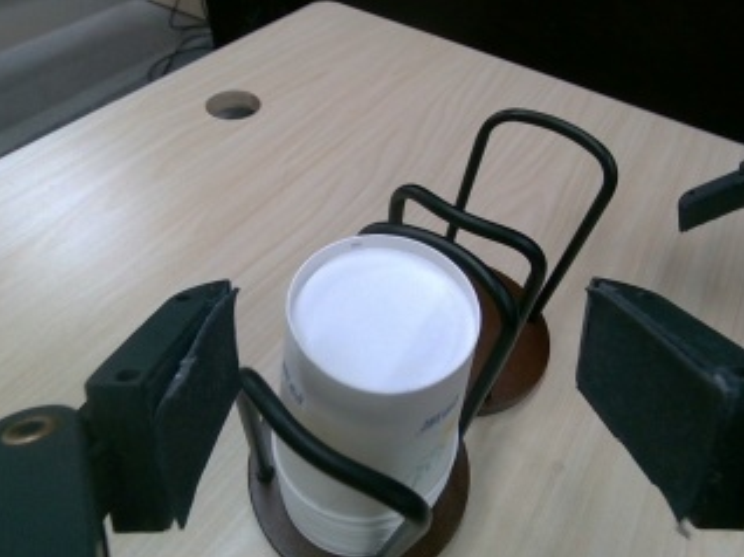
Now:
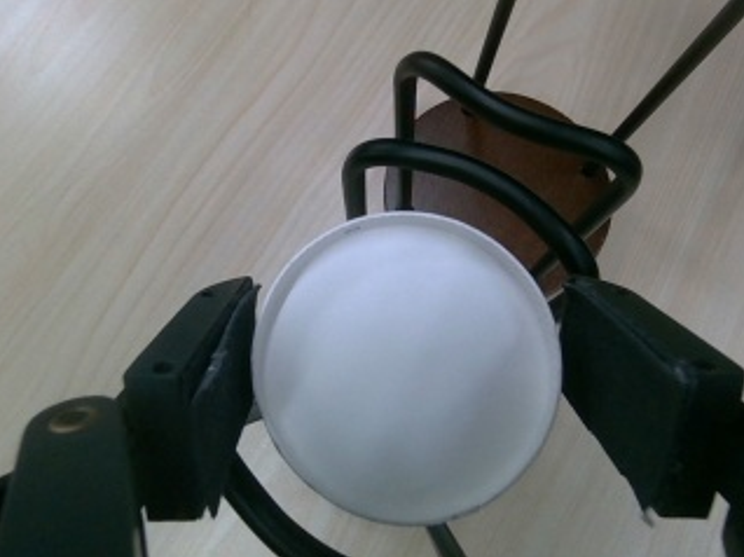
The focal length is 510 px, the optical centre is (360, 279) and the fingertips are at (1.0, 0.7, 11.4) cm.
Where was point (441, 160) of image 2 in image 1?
[421, 237]
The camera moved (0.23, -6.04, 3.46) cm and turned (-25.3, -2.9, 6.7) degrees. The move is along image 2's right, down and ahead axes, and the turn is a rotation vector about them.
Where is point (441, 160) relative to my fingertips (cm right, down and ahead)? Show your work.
Match in image 1: (421, 237)
Lens distortion: small
Corrected for the turn = (421, 237) rotated by (25.3, 2.9, -6.7) degrees = (438, -27)
Shift in y = -27 - 160 = -187 px
Pixels from centre = -27 - 279 = -306 px
Depth = (focal length * move down - pixels from centre * move ahead) / shift = (510 * (-6.04) - (-306) * 3.46) / (-187) = (-3080.4 - (-1058.76)) / (-187) = -2021.64 / (-187) = 10.8 cm
Right of the camera = (x - centre x) * depth / focal length = (441 - 360) * 10.8 / 510 = 1.7 cm
Down from the camera = (y - centre y) * depth / focal length = (160 - 279) * 10.8 / 510 = -2.5 cm
Offset = (right, down, depth) - fingertips = (1.7, -2.5, 10.8) - (1.0, 0.7, 11.4) = (0.7, -3.2, -0.6) cm
Is that point where the fingertips would close? no
